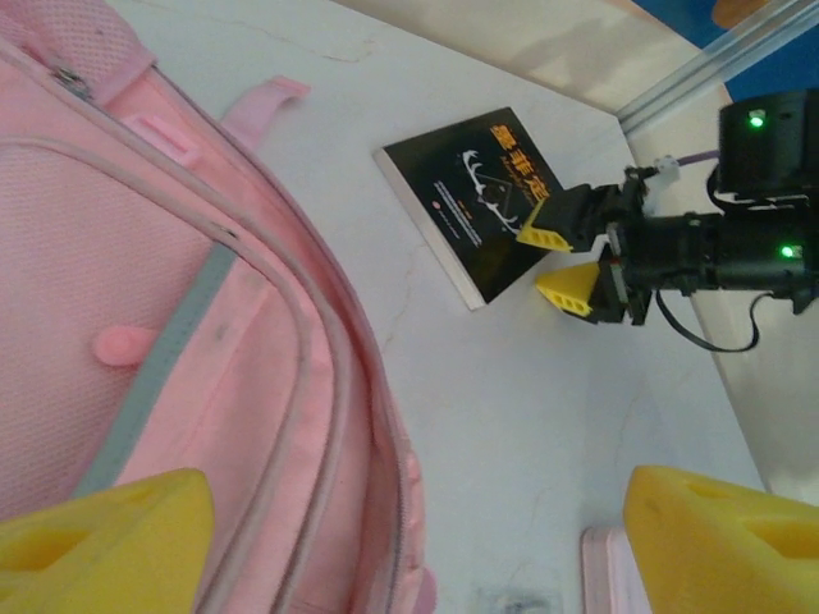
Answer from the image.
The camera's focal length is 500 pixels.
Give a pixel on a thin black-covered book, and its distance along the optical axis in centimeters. [476, 204], 43.2cm
